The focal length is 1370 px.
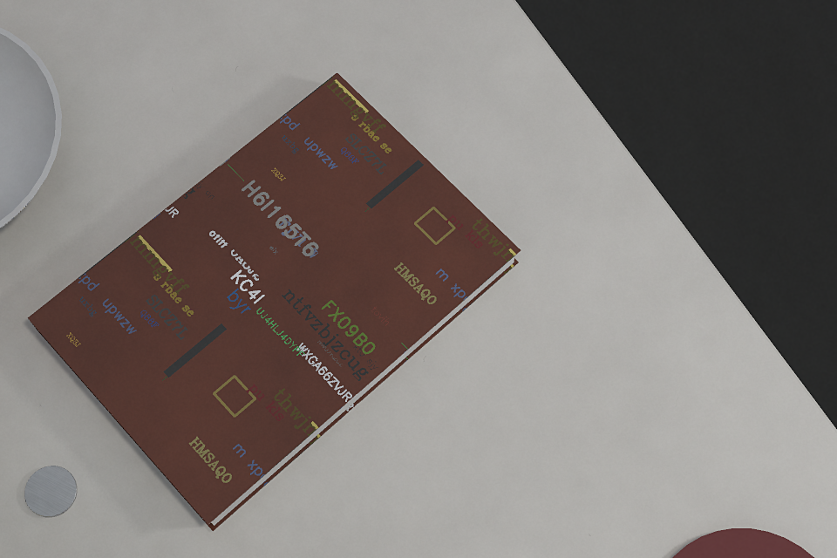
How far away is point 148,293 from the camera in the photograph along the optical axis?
0.665 meters

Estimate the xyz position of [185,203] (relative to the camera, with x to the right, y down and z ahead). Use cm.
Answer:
(-11.6, -3.8, 68.3)

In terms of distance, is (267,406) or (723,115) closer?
(267,406)

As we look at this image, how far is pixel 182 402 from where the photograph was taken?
25.39 inches

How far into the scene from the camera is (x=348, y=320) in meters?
0.660

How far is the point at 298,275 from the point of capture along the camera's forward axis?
669mm

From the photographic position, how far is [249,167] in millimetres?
690

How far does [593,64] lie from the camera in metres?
1.359

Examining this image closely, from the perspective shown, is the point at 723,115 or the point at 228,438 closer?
the point at 228,438

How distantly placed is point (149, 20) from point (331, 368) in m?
0.228

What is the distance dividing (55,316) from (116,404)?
0.182 ft

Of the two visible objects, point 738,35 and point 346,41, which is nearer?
point 346,41

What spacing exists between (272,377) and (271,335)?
2.1cm

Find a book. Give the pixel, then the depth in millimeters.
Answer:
(275,296), 665 millimeters

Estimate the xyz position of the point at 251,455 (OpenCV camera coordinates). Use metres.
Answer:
(-0.077, 0.082, 0.636)

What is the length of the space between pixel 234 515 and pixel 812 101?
0.594 metres

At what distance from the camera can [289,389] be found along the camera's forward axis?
0.648m

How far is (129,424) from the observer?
0.641 metres
